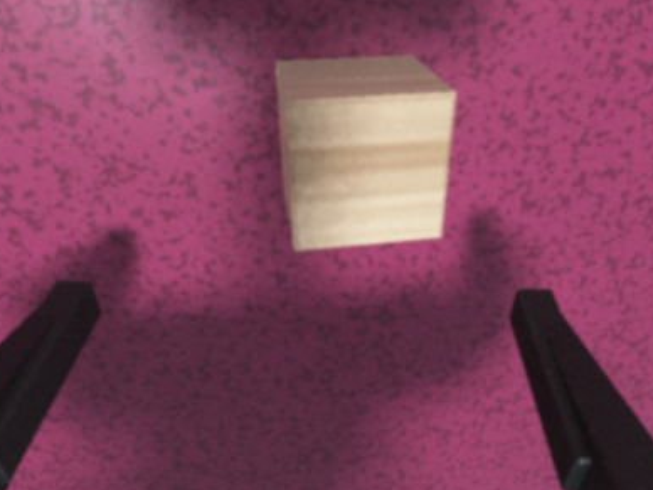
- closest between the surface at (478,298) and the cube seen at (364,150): The cube seen at (364,150)
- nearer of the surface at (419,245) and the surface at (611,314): The surface at (419,245)
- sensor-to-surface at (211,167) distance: 135 millimetres
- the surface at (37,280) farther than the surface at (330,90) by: 43 millimetres
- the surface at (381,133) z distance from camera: 101 millimetres
